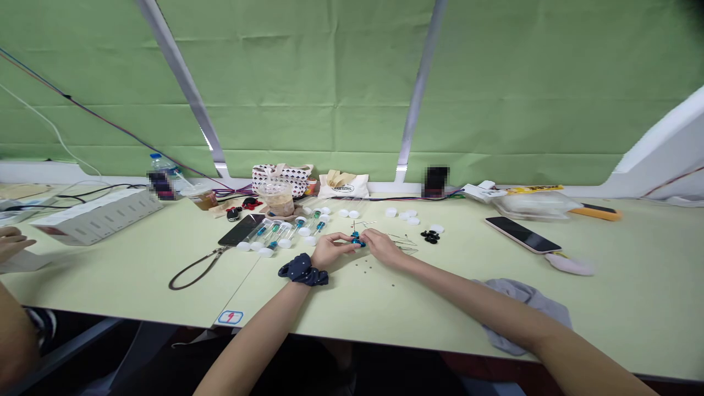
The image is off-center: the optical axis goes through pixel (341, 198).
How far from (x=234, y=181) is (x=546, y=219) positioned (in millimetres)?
1170

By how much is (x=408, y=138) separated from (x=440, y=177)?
0.755 feet

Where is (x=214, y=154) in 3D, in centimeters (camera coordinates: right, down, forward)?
(-54.4, -25.0, 74.6)

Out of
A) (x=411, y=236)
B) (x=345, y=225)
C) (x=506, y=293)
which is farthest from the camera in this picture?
(x=345, y=225)

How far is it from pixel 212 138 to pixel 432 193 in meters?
0.94

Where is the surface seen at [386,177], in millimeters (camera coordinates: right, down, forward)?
(177, -114, 693)

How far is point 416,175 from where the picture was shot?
68.7cm

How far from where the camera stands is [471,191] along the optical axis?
62.9cm

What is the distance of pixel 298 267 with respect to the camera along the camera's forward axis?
1.100ft

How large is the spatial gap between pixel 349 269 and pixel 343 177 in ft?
1.39

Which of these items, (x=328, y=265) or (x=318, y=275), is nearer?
(x=318, y=275)

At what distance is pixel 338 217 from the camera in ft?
1.92

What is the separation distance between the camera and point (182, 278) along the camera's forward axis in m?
0.39

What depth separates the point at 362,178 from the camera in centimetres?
69.0

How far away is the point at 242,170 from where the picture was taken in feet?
2.36

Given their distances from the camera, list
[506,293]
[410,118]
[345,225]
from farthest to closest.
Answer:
1. [410,118]
2. [345,225]
3. [506,293]

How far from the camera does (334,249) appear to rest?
38.8cm

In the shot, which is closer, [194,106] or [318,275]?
[318,275]

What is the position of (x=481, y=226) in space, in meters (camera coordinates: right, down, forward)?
(0.422, 0.111, 0.529)

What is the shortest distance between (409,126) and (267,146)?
0.54 m

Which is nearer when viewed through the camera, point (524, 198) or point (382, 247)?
point (382, 247)

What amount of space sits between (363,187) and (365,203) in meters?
0.09

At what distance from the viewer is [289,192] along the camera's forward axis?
54.7 cm
